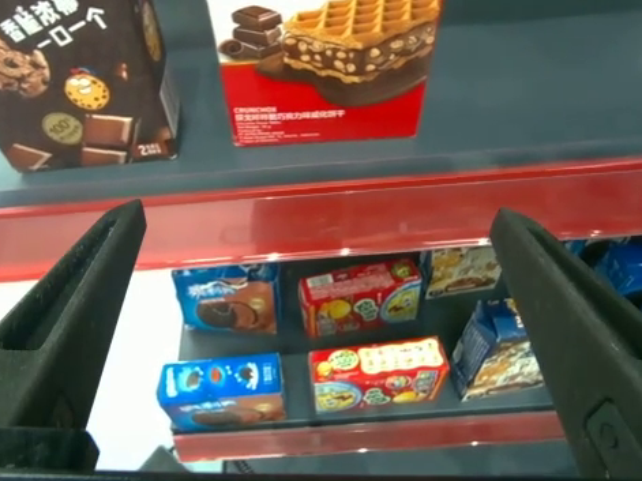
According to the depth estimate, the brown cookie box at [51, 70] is 0.161 meters from the camera.
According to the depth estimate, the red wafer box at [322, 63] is 0.179 meters from the camera.
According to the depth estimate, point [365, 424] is 0.484 meters from the camera.
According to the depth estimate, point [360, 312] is 0.524 meters from the camera.
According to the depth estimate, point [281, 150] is 0.205 meters from the camera.
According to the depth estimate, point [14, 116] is 0.173 meters from the camera.
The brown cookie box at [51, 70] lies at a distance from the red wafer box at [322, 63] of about 0.104 meters.
